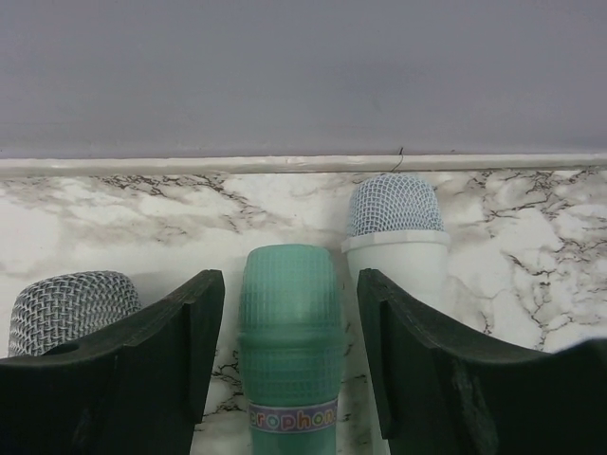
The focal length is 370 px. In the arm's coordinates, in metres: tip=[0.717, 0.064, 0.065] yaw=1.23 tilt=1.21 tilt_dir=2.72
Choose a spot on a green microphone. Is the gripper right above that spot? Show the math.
Green microphone: at (291, 340)
Going straight down, the gripper lands at: (290, 278)
Gap right in the image ≈ 0.000 m
Gap up in the image ≈ -0.023 m
Image right, in the arm's axes = (cos(yaw), sin(yaw)) = (cos(1.23), sin(1.23)) = (0.334, 0.942)
Image up, in the arm's axes = (-sin(yaw), cos(yaw)) = (-0.942, 0.334)
Move = gap right × image right + gap up × image up = 0.000 × (0.334, 0.942) + (-0.023) × (-0.942, 0.334) = (0.022, -0.008) m
New position = tip + move = (0.717, 0.064) + (0.022, -0.008) = (0.739, 0.056) m
Length of the move = √(0.022² + (-0.008)²) = 0.023 m
Lined up (within 0.02 m)? 0.023 ≥ 0.02, so no
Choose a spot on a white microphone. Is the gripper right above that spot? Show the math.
White microphone: at (399, 239)
Going straight down, the gripper lands at: (290, 278)
Gap right in the image ≈ 0.045 m
Gap up in the image ≈ 0.017 m
Image right, in the arm's axes = (cos(yaw), sin(yaw)) = (cos(1.23), sin(1.23)) = (0.334, 0.942)
Image up, in the arm's axes = (-sin(yaw), cos(yaw)) = (-0.942, 0.334)
Move = gap right × image right + gap up × image up = 0.045 × (0.334, 0.942) + 0.017 × (-0.942, 0.334) = (-0.001, 0.048) m
New position = tip + move = (0.717, 0.064) + (-0.001, 0.048) = (0.716, 0.112) m
Length of the move = √((-0.001)² + 0.048²) = 0.048 m
Lined up (within 0.02 m)? 0.048 ≥ 0.02, so no
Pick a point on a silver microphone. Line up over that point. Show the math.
Silver microphone: at (58, 310)
Going straight down, the gripper lands at: (290, 278)
Gap right in the image ≈ -0.081 m
Gap up in the image ≈ -0.014 m
Image right, in the arm's axes = (cos(yaw), sin(yaw)) = (cos(1.23), sin(1.23)) = (0.334, 0.942)
Image up, in the arm's axes = (-sin(yaw), cos(yaw)) = (-0.942, 0.334)
Move = gap right × image right + gap up × image up = -0.081 × (0.334, 0.942) + (-0.014) × (-0.942, 0.334) = (-0.014, -0.081) m
New position = tip + move = (0.717, 0.064) + (-0.014, -0.081) = (0.703, -0.017) m
Length of the move = √((-0.014)² + (-0.081)²) = 0.082 m
Already lined up (within 0.02 m)? 0.082 ≥ 0.02, so no
